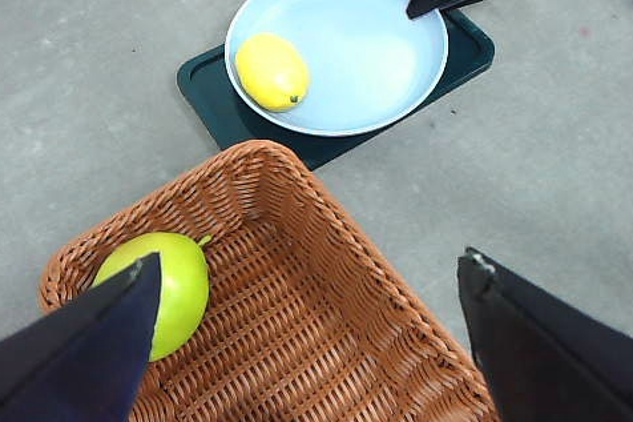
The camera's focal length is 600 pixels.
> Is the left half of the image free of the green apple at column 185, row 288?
No.
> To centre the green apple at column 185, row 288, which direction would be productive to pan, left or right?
Left.
